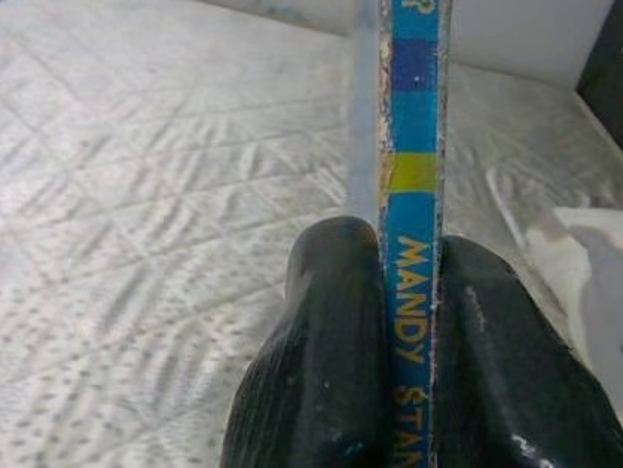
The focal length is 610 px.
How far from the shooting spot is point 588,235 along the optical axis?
70.6 cm

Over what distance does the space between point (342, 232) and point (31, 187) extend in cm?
72.8

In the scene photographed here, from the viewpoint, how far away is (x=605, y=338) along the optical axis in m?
0.61

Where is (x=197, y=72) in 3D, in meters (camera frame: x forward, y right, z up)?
(1.091, -0.202, 0.289)

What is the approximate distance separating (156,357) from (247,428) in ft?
1.74

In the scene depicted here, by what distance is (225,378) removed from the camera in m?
0.57

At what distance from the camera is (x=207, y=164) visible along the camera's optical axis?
85.3cm

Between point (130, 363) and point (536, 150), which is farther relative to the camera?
point (536, 150)

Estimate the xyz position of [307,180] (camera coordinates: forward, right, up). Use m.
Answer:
(0.870, -0.005, 0.077)

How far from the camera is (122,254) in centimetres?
67.3

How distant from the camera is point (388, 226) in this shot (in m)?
0.08

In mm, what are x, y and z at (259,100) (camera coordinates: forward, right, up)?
(1048, -88, 231)

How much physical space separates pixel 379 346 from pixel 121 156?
80.7cm

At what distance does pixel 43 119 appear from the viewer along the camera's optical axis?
0.86 metres

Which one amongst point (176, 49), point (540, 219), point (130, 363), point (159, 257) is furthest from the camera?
point (176, 49)

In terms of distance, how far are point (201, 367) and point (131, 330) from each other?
0.08 metres

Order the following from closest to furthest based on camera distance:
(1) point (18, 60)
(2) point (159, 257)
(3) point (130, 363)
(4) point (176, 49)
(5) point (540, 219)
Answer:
(3) point (130, 363)
(2) point (159, 257)
(5) point (540, 219)
(1) point (18, 60)
(4) point (176, 49)

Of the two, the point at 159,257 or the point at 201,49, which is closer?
the point at 159,257

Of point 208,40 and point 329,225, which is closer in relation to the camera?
point 329,225

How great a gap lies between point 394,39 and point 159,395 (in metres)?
0.51

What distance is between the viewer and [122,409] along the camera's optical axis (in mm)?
522

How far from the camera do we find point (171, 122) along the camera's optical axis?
3.034 ft

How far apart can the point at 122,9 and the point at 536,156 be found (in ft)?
2.89
